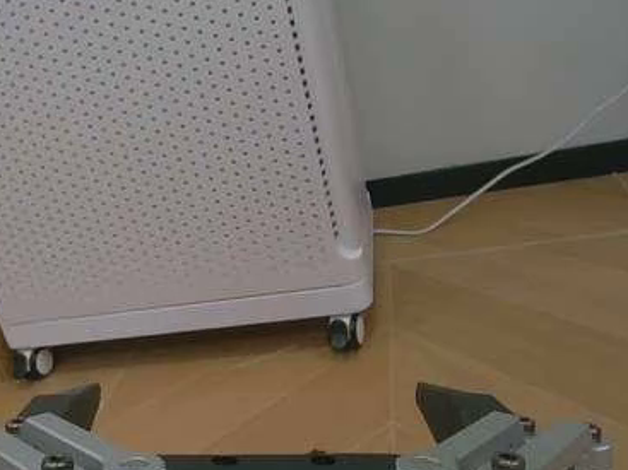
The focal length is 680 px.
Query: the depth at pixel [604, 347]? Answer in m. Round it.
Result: 0.85 metres.
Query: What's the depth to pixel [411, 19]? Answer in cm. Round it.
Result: 122 centimetres.
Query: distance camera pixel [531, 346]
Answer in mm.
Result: 882 millimetres.
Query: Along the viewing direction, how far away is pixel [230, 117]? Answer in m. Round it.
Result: 0.81 metres.
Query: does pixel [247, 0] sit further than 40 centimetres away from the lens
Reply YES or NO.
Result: YES.
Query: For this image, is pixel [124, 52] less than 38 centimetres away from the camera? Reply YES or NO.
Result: NO.
